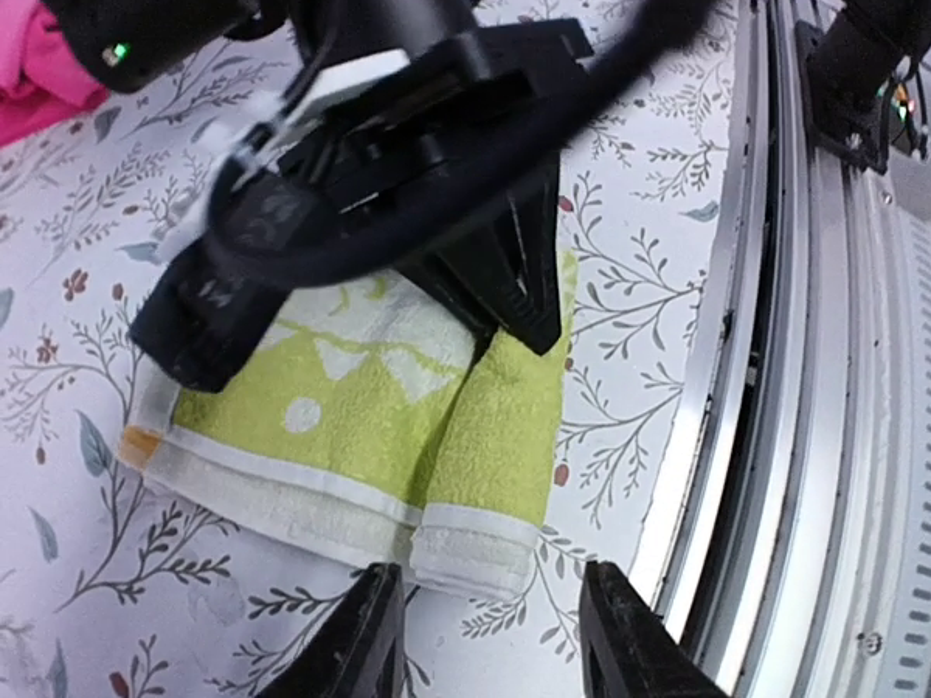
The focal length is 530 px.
As viewed by the camera, the pink towel at (64, 96) sits, relative to the gripper fingers, on the left.
The gripper is, relative to the yellow-green towel at (357, 442) in this image, on the right.
Considering only the image's vertical axis, the way the yellow-green towel at (357, 442) lies from the pink towel at (64, 96) is down.
